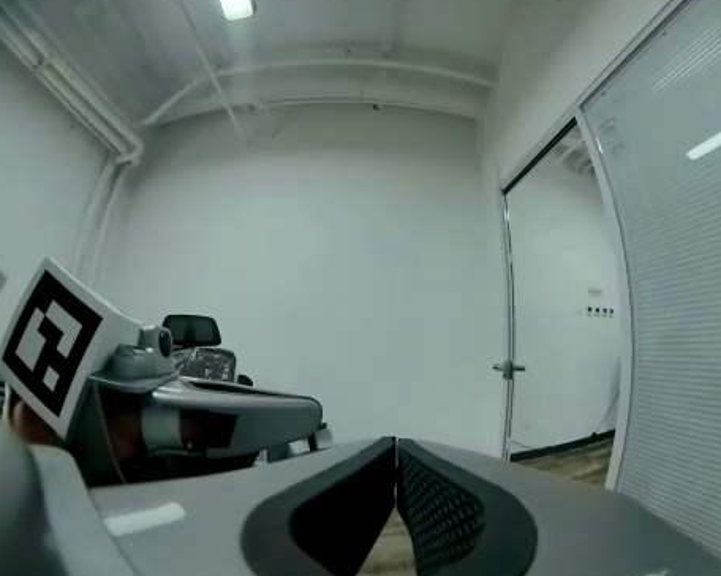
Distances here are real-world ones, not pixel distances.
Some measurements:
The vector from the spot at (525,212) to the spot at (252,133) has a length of 2.6 m.
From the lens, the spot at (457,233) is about 1.8 m away.
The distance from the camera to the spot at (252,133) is 2.1 m.
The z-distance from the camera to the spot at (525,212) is 1.8 m.
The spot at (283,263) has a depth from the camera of 1.8 m.
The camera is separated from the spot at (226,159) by 2.1 m.
